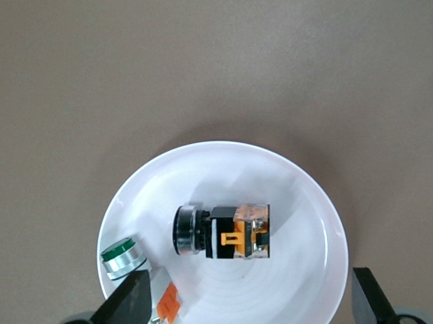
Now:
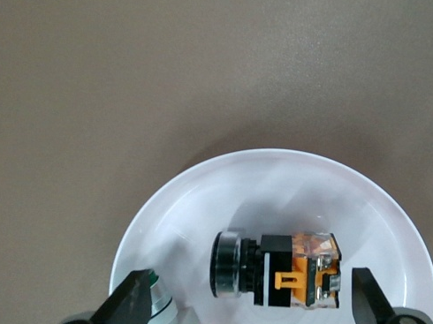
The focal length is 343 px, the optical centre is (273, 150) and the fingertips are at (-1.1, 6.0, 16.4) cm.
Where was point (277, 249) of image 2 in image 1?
[222, 216]
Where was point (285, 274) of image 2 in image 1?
[229, 234]
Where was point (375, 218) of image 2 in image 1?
[301, 193]
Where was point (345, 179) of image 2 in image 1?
[277, 163]
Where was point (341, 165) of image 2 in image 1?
[273, 153]
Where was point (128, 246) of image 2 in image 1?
[110, 220]
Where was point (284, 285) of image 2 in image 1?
[228, 242]
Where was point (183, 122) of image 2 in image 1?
[149, 121]
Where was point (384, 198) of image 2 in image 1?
[307, 178]
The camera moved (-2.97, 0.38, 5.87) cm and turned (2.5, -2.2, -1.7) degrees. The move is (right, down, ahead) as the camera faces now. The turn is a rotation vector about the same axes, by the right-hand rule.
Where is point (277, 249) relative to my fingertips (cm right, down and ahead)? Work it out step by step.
Match in image 1: (222, 216)
Lens distortion: small
Without the rotation = (222, 216) rotated by (-2.5, 2.2, 1.7) degrees = (233, 230)
Shift in x = 233 - 277 = -44 px
Pixels from centre = 233 - 273 = -40 px
Depth = (focal length * move right - pixels from centre * move ahead) / shift = (343 * (-2.97) - (-40) * 5.87) / (-44) = (-1018.71 - (-234.8)) / (-44) = -783.91 / (-44) = 17.8 cm
Right of the camera = (x - centre x) * depth / focal length = (277 - 273) * 17.8 / 343 = 0.2 cm
Down from the camera = (y - centre y) * depth / focal length = (249 - 150) * 17.8 / 343 = 5.1 cm
From the fingertips = (right, down, depth) - fingertips = (0.2, 5.1, 17.8) - (-1.1, 6.0, 16.4) = (1.3, -0.9, 1.4) cm
Is that point where the fingertips would close? maybe
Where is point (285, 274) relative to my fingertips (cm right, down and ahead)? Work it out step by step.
Match in image 1: (229, 234)
Lens distortion: small
Without the rotation = (229, 234) rotated by (-2.5, 2.2, 1.7) degrees = (239, 248)
Shift in x = 239 - 285 = -46 px
Pixels from centre = 239 - 273 = -34 px
Depth = (focal length * move right - pixels from centre * move ahead) / shift = (343 * (-2.97) - (-34) * 5.87) / (-46) = (-1018.71 - (-199.58)) / (-46) = -819.13 / (-46) = 17.8 cm
Right of the camera = (x - centre x) * depth / focal length = (285 - 273) * 17.8 / 343 = 0.6 cm
Down from the camera = (y - centre y) * depth / focal length = (274 - 150) * 17.8 / 343 = 6.4 cm
From the fingertips = (right, down, depth) - fingertips = (0.6, 6.4, 17.8) - (-1.1, 6.0, 16.4) = (1.7, 0.4, 1.4) cm
Is that point where the fingertips would close? maybe
